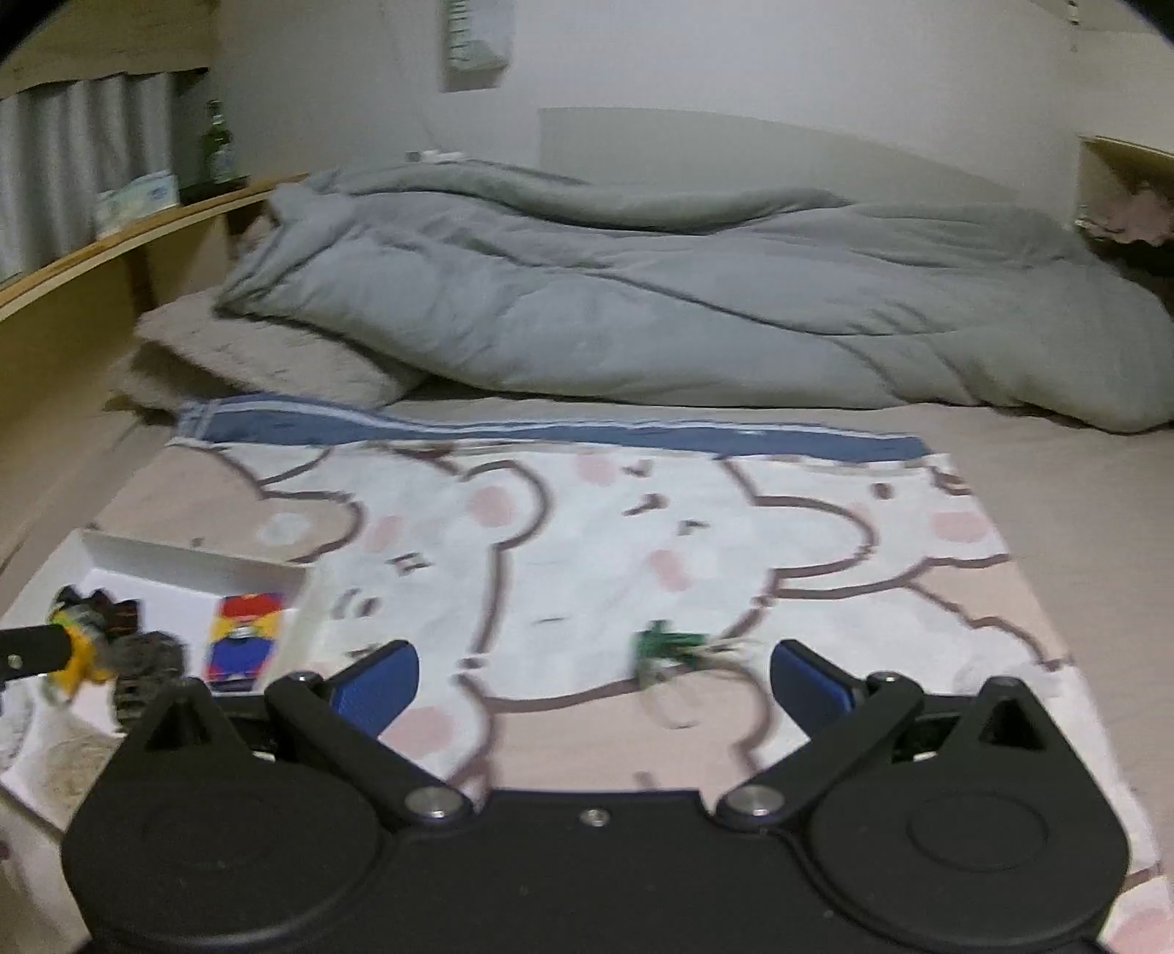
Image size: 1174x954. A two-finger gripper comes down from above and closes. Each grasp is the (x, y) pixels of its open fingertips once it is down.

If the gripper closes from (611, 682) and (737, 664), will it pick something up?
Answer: No

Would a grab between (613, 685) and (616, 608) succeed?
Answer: No

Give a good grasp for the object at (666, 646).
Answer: [[607, 655], [728, 640]]

